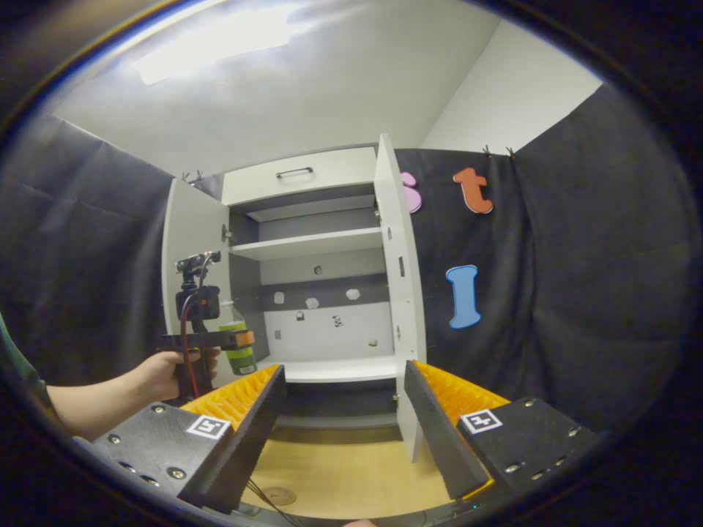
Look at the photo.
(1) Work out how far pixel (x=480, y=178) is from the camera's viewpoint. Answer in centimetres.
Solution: I'd say 102.9 centimetres.
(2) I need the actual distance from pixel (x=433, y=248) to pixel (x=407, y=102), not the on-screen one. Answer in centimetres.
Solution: I get 199.5 centimetres.
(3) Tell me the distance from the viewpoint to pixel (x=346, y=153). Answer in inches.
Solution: About 26.7 inches from the camera.
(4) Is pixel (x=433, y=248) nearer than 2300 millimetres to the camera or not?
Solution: yes
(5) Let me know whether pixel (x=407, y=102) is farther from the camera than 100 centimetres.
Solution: yes
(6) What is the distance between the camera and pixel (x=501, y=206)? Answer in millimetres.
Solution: Somewhere near 1001 millimetres.
